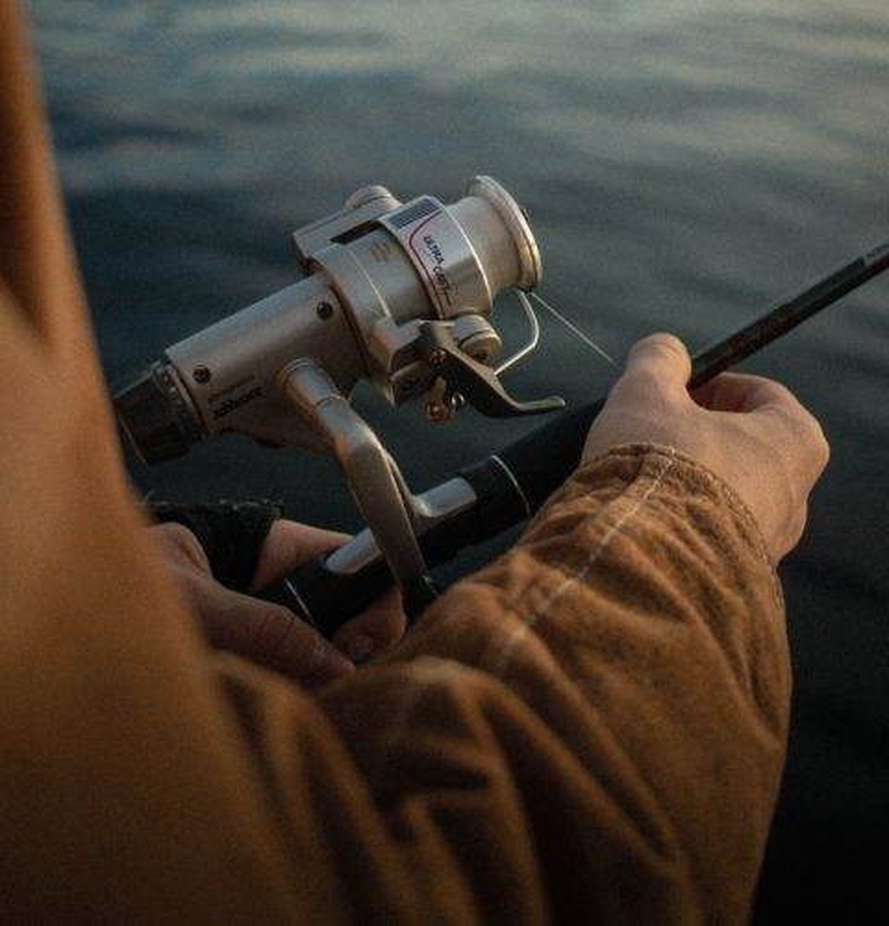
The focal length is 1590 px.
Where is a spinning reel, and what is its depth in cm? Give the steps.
Pixel: (349, 336)
Edges: (149, 462), (534, 239)
Size in pixels = sqrt((534 - 149)^2 + (462 - 239)^2) = 445 px
Real size: about 13.5 cm
Depth = focal length * real size / size in pixels = 1590 * 13.5 / 445 = 48.2 cm
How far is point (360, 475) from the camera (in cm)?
44.9
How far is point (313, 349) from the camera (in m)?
0.48
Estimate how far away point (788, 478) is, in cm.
41.6
